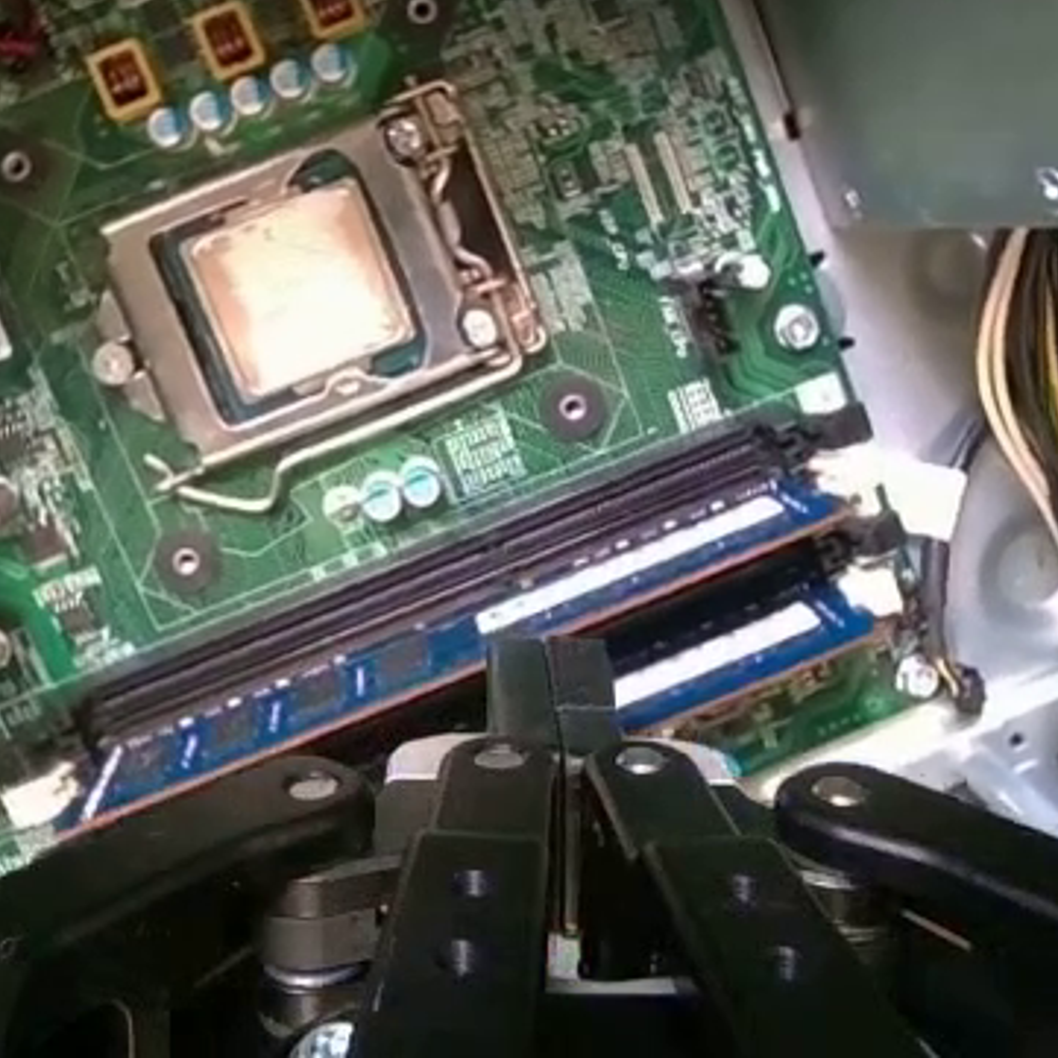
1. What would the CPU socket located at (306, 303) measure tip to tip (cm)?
Roughly 7.2 centimeters
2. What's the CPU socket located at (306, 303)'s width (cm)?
Roughly 5.1 centimeters
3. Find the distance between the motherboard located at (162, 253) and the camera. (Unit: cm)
Roughly 19.9 centimeters
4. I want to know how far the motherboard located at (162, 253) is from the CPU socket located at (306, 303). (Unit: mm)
Roughly 26 millimeters
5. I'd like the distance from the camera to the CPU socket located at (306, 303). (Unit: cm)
Roughly 20.0 centimeters
